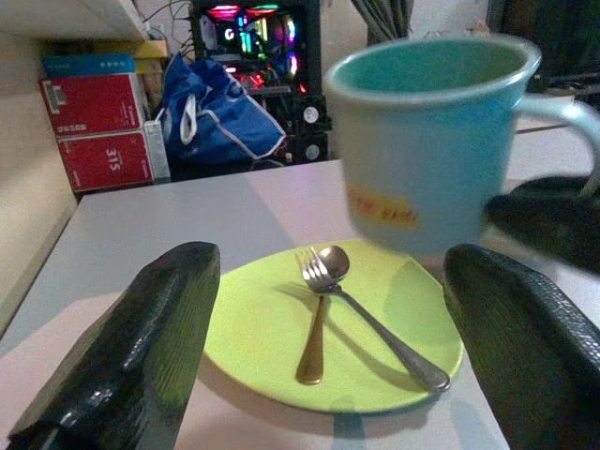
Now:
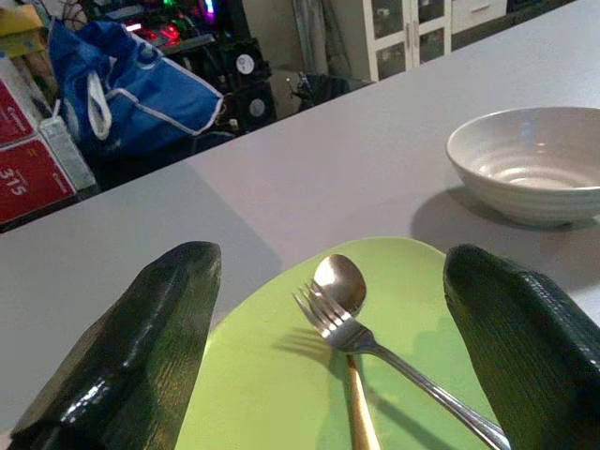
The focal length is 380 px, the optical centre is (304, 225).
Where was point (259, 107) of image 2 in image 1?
[314, 152]
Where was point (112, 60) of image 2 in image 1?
[209, 89]
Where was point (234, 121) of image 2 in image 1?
[289, 155]
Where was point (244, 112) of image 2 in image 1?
[300, 152]
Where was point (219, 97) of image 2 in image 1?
[282, 135]
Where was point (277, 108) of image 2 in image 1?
[329, 156]
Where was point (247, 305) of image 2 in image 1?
[262, 260]
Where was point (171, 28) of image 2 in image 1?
[258, 76]
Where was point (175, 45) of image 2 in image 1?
[258, 89]
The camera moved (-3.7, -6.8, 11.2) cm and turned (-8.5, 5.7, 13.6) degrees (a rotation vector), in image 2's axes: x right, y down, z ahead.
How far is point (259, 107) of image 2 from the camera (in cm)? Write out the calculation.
Match in image 1: (314, 152)
Lens distortion: small
Without the rotation = (314, 152) rotated by (8.5, -5.7, -13.6) degrees = (251, 96)
Shift in y = 96 − 107 = -11 px
Pixels from centre = 96 − 225 = -129 px
Depth = (focal length × move down − pixels from centre × move ahead) / shift = (380 × (-6.8) − (-129) × 11.2) / (-11) = (-2584 − (-1444.8)) / (-11) = -1139.2 / (-11) = 103.6 cm
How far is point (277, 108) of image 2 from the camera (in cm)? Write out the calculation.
Match in image 1: (329, 156)
Lens distortion: small
Without the rotation = (329, 156) rotated by (8.5, -5.7, -13.6) degrees = (267, 97)
Shift in y = 97 − 108 = -11 px
Pixels from centre = 97 − 225 = -128 px
Depth = (focal length × move down − pixels from centre × move ahead) / shift = (380 × (-6.8) − (-128) × 11.2) / (-11) = (-2584 − (-1433.6)) / (-11) = -1150.4 / (-11) = 104.6 cm
